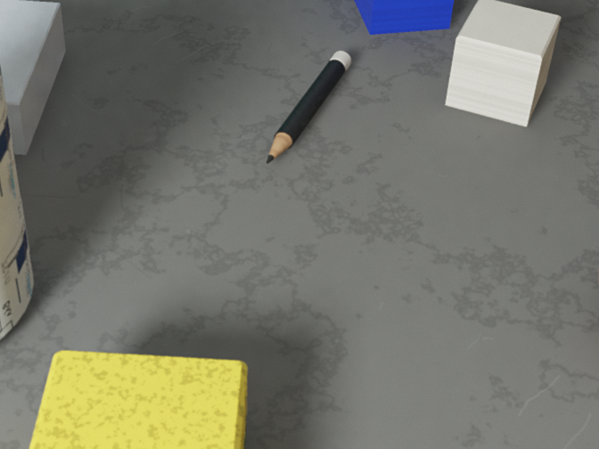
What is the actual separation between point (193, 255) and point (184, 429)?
0.12 metres

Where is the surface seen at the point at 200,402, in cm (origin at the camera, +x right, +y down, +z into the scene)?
(-3.2, 5.7, 36.2)

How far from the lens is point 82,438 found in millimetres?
350

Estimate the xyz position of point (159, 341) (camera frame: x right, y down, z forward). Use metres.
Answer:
(-0.054, 0.045, 0.430)

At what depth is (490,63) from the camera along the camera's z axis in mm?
528

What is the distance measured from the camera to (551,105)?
55.8 cm

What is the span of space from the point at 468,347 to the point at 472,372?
0.49 inches

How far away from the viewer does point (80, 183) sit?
0.50 m

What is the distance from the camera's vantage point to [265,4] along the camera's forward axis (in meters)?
0.62

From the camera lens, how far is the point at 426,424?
0.41 m

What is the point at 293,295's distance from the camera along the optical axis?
45.2cm

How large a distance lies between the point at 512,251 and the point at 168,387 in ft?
0.58

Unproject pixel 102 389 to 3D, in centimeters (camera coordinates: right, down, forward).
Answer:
(-6.4, 5.4, 36.4)

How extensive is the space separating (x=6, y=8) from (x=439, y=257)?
9.69 inches

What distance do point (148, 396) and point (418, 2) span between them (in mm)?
306

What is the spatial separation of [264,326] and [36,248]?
4.08 inches

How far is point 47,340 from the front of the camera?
42.8 centimetres

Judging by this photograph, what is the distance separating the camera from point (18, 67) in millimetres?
510
